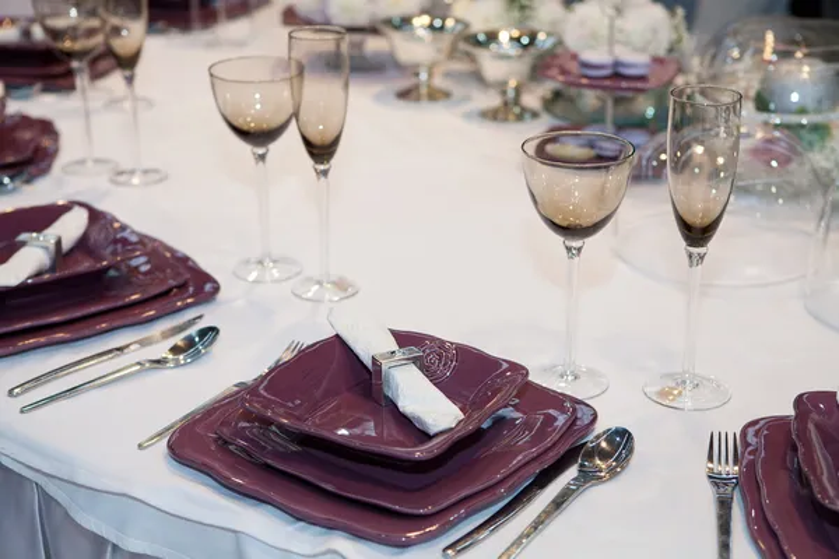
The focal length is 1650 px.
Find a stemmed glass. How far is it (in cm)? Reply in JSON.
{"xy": [699, 217], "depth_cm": 129.3}
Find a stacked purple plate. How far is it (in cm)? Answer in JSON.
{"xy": [375, 445], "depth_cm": 116.0}
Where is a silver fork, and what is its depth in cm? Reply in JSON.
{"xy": [223, 394], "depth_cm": 130.9}
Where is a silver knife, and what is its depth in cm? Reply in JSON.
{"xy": [104, 357], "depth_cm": 138.6}
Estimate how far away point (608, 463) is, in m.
1.232
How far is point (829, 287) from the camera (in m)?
1.526
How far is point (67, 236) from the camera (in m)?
1.510
